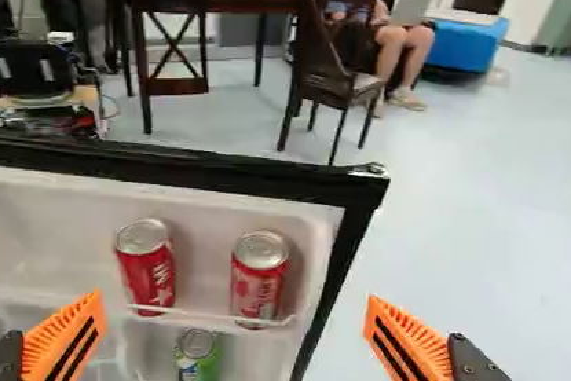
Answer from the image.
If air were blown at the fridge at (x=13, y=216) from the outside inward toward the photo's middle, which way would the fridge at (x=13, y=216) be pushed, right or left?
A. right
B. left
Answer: A. right
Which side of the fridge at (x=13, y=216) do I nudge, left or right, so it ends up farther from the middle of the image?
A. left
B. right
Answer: B. right
